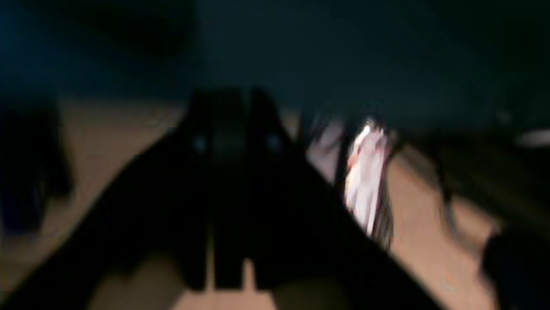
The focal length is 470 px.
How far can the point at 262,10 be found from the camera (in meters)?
0.161

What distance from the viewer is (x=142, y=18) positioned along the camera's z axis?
0.155 metres

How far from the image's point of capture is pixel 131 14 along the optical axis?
15.4 centimetres

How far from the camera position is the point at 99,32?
154mm

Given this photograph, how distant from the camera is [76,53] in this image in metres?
0.155

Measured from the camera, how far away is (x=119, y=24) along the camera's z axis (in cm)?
15.5

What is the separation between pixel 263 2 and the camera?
0.160 metres

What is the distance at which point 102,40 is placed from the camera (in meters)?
0.155

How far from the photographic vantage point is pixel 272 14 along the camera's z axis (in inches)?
6.38

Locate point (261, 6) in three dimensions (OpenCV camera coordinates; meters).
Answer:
(-0.005, -0.051, 0.160)
